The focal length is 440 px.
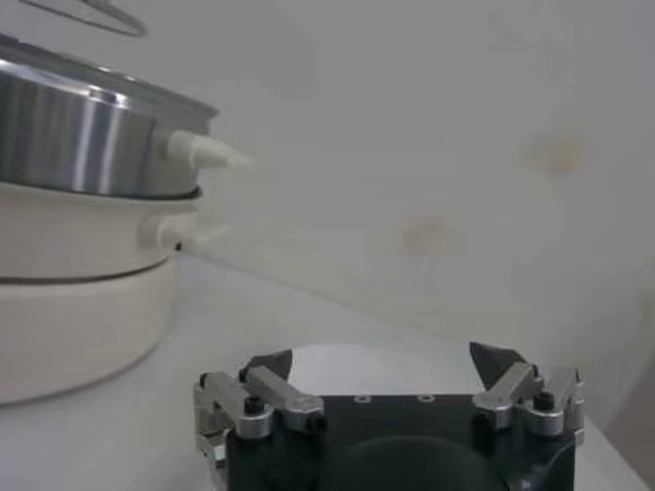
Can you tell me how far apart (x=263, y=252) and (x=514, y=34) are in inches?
19.15

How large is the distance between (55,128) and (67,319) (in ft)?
0.404

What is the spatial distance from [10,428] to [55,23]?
0.636 m

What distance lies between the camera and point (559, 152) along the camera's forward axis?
617 mm

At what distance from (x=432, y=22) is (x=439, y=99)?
106 mm

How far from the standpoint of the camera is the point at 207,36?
668mm

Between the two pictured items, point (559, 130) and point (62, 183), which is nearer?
point (62, 183)

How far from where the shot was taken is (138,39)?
68.2 cm

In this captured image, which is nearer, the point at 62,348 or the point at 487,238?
the point at 62,348

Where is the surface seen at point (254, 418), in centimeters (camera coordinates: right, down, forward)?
(-2.4, 5.7, 14.8)

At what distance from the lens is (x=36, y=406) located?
1.029 ft

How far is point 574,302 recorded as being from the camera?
65.3cm

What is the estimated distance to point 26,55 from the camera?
24.0 cm

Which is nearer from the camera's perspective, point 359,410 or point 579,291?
point 359,410

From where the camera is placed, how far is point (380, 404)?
16.2 centimetres

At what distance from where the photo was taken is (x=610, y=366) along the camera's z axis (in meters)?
0.663

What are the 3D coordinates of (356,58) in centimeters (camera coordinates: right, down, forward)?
(4.3, -27.0, 63.9)
